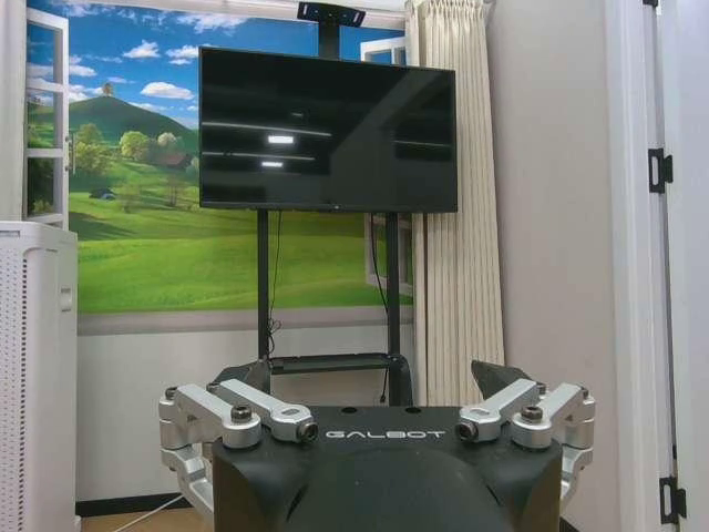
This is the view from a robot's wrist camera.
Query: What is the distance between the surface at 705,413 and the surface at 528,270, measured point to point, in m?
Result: 0.679 metres
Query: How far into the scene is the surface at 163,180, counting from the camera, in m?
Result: 1.693 metres
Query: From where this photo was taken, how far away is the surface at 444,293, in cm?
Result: 174.7 centimetres
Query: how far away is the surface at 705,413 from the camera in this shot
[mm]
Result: 1157 millimetres
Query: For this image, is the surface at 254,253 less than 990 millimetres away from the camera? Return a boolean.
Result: false
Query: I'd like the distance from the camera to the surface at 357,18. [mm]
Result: 1710 millimetres
